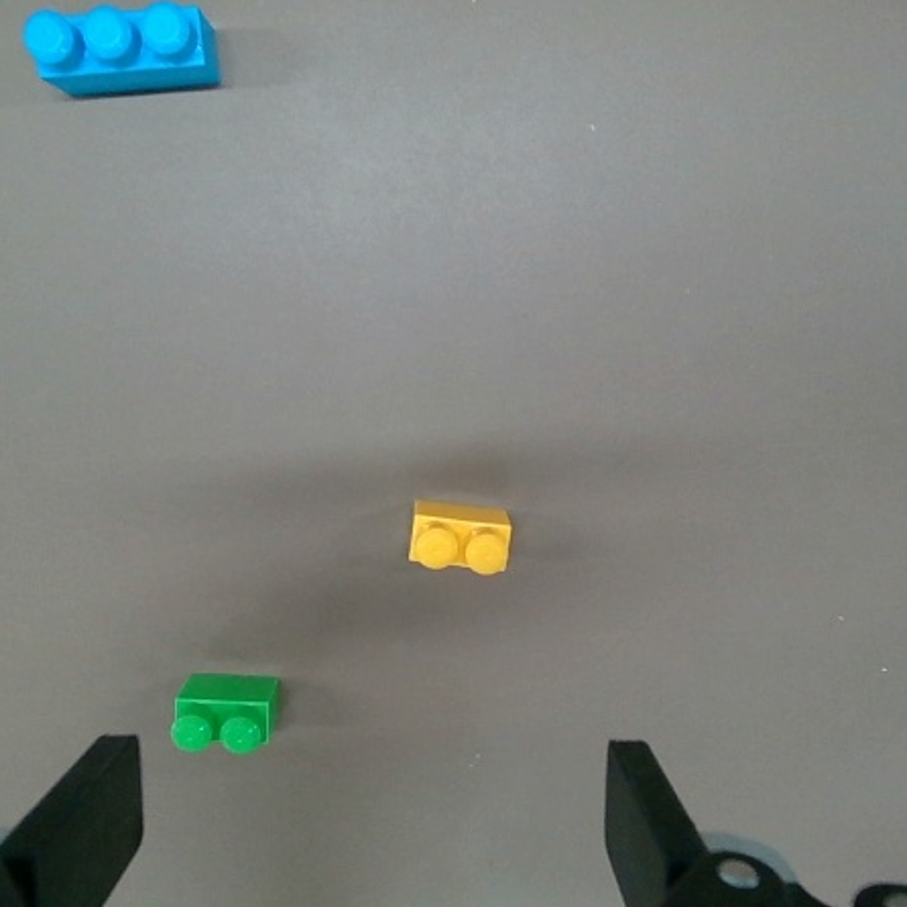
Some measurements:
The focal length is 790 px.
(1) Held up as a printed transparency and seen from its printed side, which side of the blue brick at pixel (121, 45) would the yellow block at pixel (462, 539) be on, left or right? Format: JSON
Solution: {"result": "right"}
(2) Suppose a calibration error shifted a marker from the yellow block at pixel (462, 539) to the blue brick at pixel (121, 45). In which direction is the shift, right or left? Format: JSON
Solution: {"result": "left"}
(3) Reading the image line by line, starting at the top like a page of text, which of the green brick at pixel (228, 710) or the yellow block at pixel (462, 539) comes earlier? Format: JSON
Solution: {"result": "the yellow block"}
